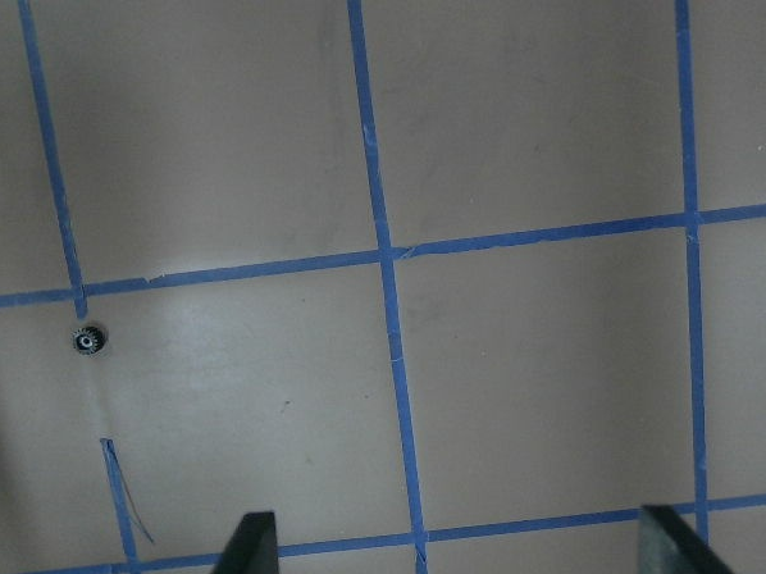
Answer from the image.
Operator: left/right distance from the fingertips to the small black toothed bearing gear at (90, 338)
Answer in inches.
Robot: left 10.5 inches
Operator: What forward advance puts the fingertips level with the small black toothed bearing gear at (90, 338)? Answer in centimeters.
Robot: 31.3 centimeters
